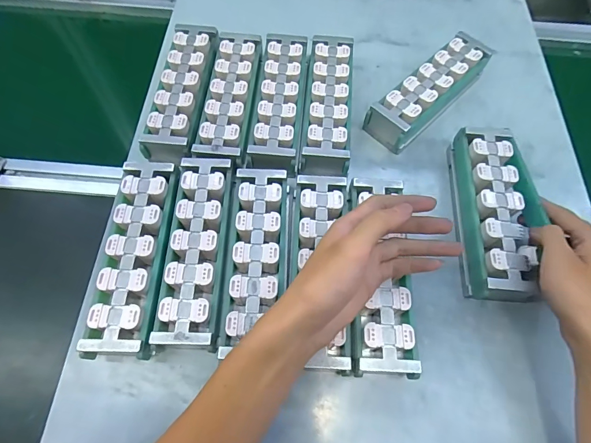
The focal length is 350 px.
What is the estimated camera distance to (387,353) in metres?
0.304

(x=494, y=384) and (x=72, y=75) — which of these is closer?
(x=494, y=384)

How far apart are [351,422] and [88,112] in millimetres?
779

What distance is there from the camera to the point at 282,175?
1.243 feet

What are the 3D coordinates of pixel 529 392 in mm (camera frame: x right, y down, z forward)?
(223, 163, 337)

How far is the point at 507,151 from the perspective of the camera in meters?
0.396

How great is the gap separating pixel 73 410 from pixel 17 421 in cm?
5.9

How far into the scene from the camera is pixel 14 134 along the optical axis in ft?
2.108

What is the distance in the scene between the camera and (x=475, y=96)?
491 millimetres

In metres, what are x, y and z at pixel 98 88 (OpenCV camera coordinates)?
(-0.420, -0.285, 0.760)

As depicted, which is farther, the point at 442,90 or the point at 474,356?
the point at 442,90

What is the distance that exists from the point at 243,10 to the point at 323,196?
387mm

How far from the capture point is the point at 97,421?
31.4cm

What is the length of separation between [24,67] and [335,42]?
0.557 m

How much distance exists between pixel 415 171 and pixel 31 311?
0.467 m

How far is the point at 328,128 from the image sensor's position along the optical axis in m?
0.403

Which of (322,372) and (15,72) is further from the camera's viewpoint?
(15,72)

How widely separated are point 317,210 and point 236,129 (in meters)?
0.133

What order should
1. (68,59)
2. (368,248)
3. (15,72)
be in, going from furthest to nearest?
(68,59)
(15,72)
(368,248)

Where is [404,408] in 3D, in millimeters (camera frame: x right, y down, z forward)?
(102, 174, 328)

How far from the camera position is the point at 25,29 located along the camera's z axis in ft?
2.006

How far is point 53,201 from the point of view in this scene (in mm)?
441

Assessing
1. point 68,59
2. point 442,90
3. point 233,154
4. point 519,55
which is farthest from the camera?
point 68,59
